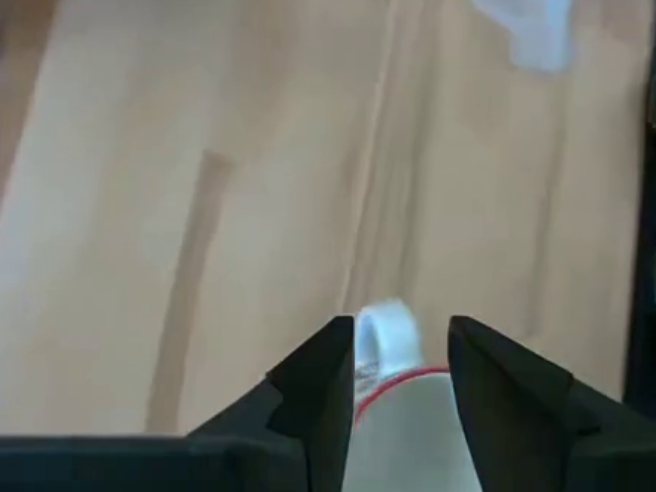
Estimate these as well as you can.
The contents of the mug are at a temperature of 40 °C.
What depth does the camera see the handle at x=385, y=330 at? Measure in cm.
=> about 27.0 cm
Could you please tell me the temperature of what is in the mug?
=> The contents of the mug are at 40 °C.
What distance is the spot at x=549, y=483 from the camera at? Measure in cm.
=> about 6.1 cm
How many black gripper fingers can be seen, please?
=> Two
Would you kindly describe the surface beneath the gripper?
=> It is a light-coloured wooden surface with visible grain.
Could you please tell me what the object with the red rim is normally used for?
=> Holding drinks
